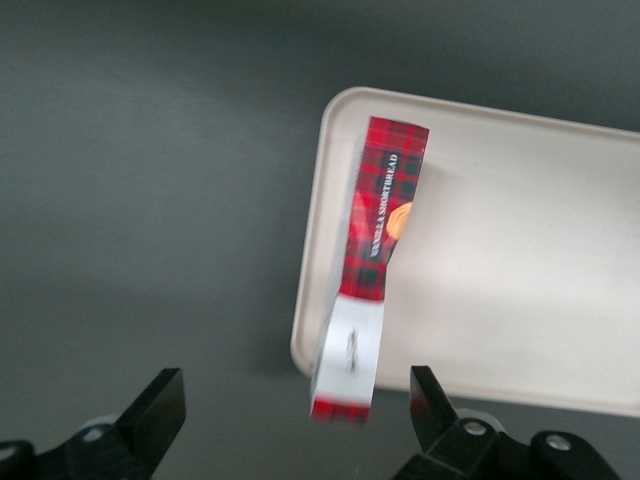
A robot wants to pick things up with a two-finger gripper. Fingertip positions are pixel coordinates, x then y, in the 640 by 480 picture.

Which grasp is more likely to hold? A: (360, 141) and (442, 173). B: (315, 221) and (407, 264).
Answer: B

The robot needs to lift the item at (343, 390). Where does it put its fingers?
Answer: [[320, 260], [395, 274]]

